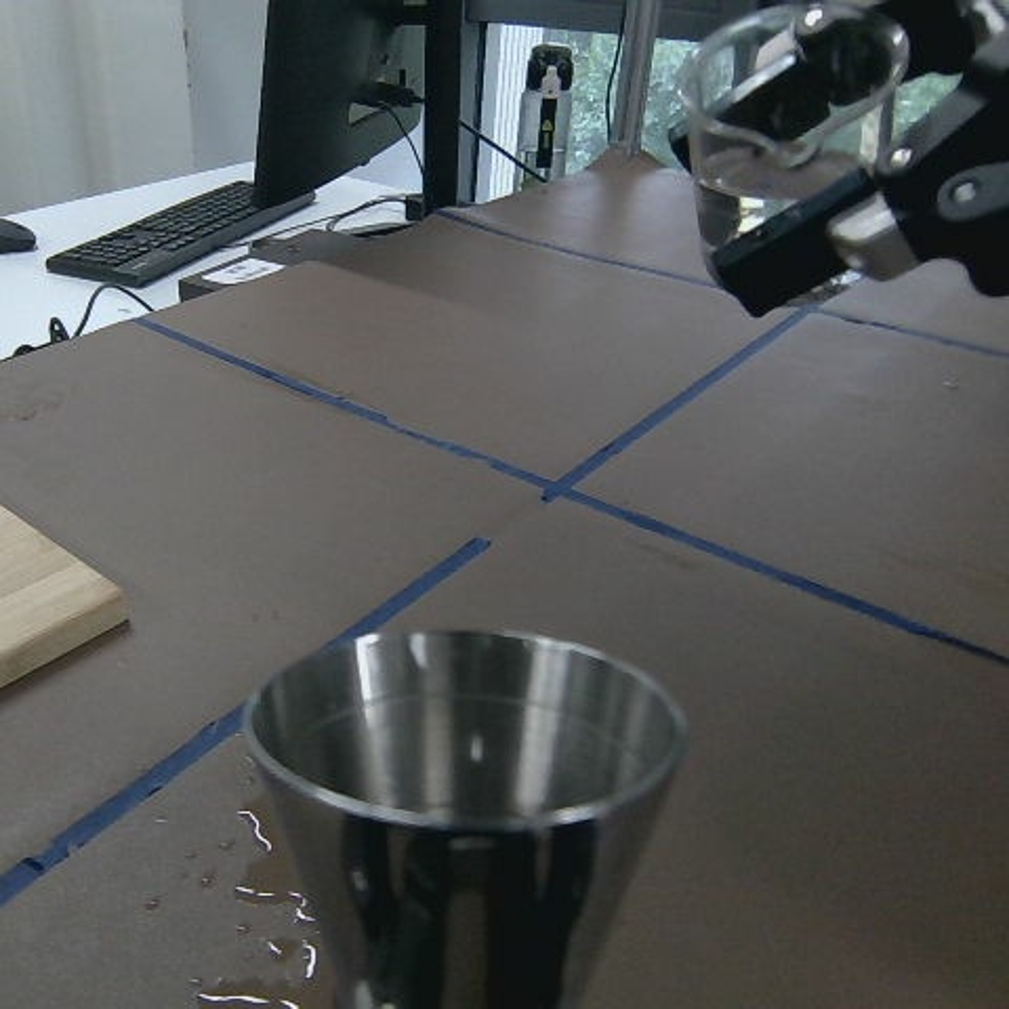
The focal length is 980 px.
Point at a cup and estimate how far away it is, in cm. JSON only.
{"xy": [465, 783], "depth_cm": 13.4}
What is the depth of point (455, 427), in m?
0.632
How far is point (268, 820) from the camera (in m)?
0.360
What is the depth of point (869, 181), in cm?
21.9
